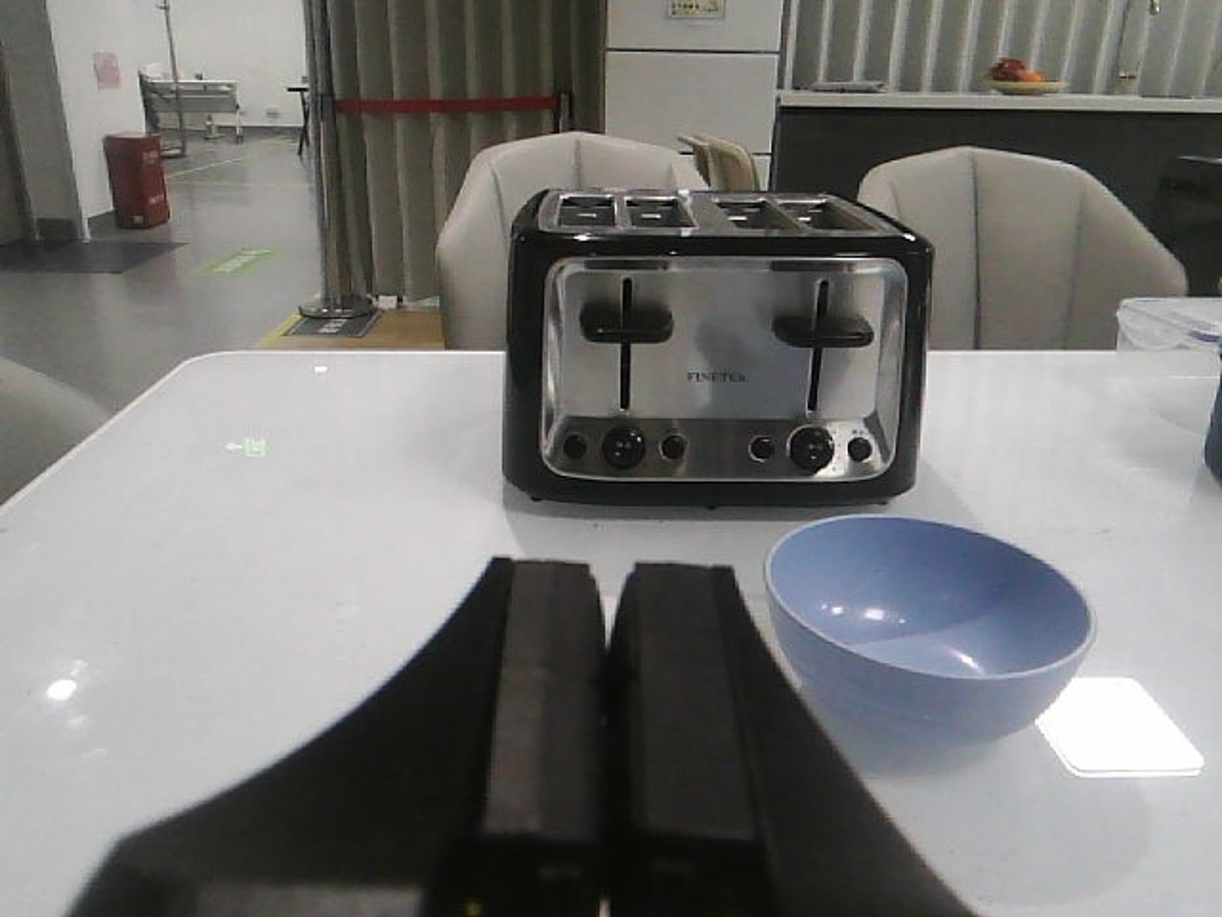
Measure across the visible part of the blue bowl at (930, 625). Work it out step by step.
Actual size ≈ 13.0 cm
Edges: (767, 586), (1079, 664)
Apparent size = sqrt((1079 - 767)^2 + (664 - 586)^2) = 322 px
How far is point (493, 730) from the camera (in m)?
0.083
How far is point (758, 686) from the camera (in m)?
0.090
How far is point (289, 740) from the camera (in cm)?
39.2
